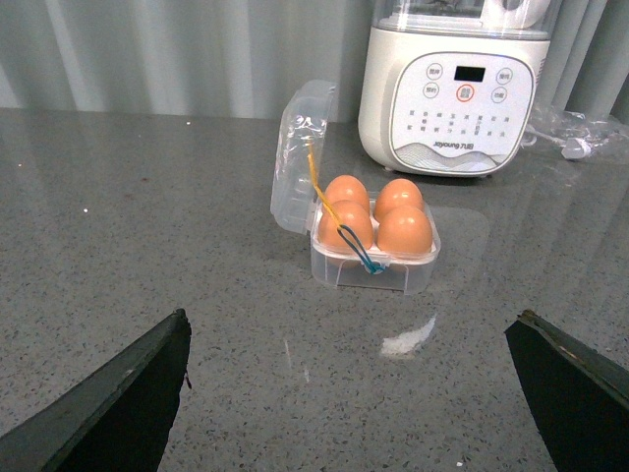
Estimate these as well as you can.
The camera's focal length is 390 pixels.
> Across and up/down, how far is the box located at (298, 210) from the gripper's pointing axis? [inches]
Shift 0.8 inches to the left and 2.2 inches down.
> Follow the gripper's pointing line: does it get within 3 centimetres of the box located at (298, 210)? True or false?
false
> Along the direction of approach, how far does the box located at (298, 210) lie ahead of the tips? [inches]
Estimated 7.4 inches.
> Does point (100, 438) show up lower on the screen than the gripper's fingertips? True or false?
True.
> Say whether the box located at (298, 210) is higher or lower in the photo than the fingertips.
The box located at (298, 210) is higher in the photo.
